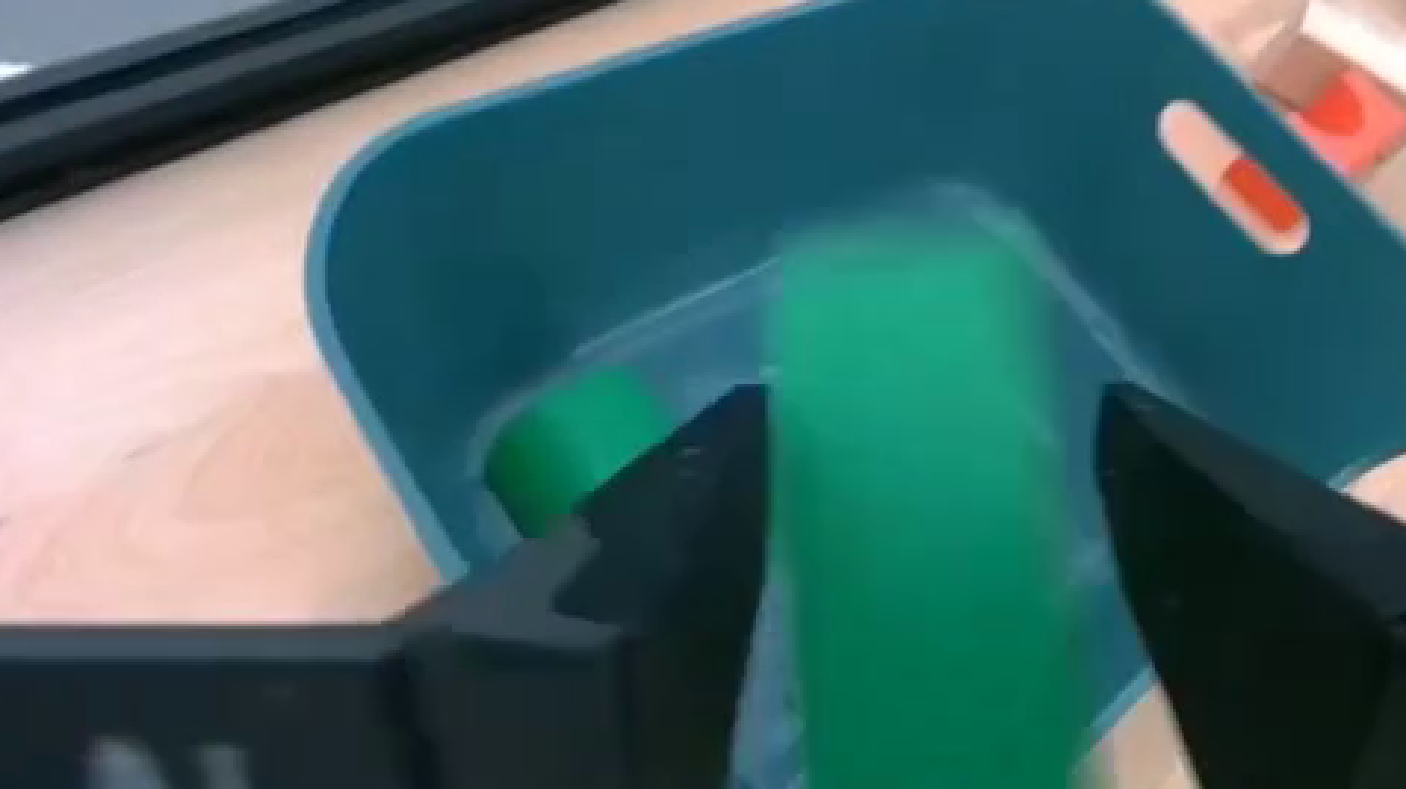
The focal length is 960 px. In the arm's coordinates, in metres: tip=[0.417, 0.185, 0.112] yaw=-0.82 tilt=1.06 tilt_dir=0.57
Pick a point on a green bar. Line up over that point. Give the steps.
Green bar: at (902, 471)
Going straight down, the gripper lands at: (926, 442)
Offset right in the image ≈ -0.003 m
Offset up in the image ≈ -0.005 m
Image right, in the arm's axes = (cos(yaw), sin(yaw)) = (cos(-0.82), sin(-0.82)) = (0.682, -0.731)
Image up, in the arm's axes = (-sin(yaw), cos(yaw)) = (0.731, 0.682)
Move = offset right * image right + offset up * image up = -0.003 * (0.682, -0.731) + (-0.005) * (0.731, 0.682) = (-0.006, -0.001) m
New position = tip + move = (0.417, 0.185) + (-0.006, -0.001) = (0.411, 0.184) m
Distance to move = sqrt((-0.006)^2 + (-0.001)^2) = 0.006 m
Already lined up (within 0.02 m)? 0.006 < 0.02, so yes
